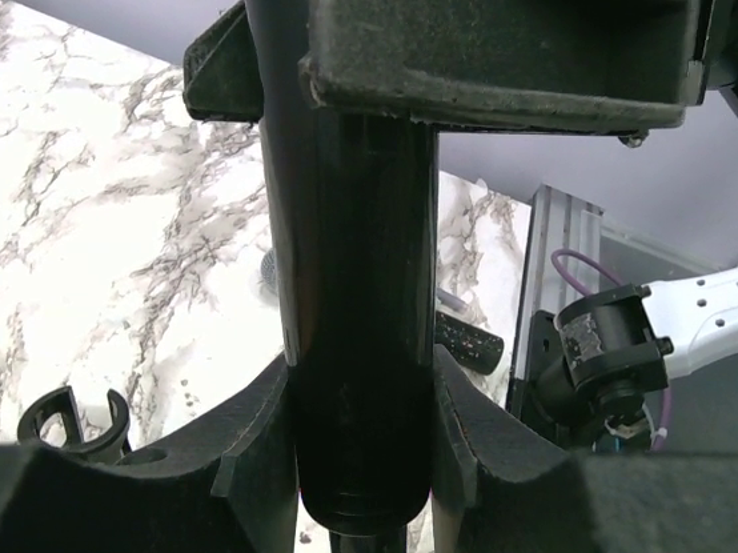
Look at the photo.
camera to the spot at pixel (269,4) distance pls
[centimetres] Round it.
Estimated at 9 centimetres.
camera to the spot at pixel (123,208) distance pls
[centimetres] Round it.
Estimated at 51 centimetres.
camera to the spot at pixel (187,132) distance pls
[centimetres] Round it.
Estimated at 59 centimetres.
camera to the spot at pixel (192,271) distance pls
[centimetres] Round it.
Estimated at 49 centimetres.
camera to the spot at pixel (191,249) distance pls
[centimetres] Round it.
Estimated at 50 centimetres.
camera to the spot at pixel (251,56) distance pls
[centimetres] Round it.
Estimated at 12 centimetres.
